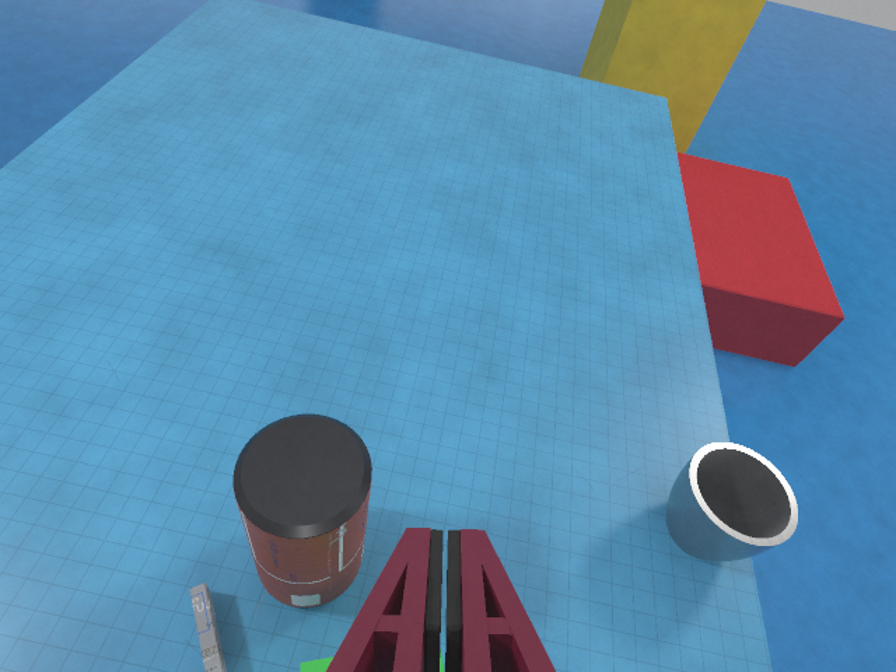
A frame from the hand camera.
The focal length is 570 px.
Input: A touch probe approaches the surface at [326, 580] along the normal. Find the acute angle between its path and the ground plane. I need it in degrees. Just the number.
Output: 0
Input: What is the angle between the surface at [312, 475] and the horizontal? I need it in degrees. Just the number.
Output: 0
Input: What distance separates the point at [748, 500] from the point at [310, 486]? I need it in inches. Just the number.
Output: 12
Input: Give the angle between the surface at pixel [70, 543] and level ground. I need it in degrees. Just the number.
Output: 0
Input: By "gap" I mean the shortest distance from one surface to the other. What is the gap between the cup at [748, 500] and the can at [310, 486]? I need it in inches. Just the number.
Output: 8
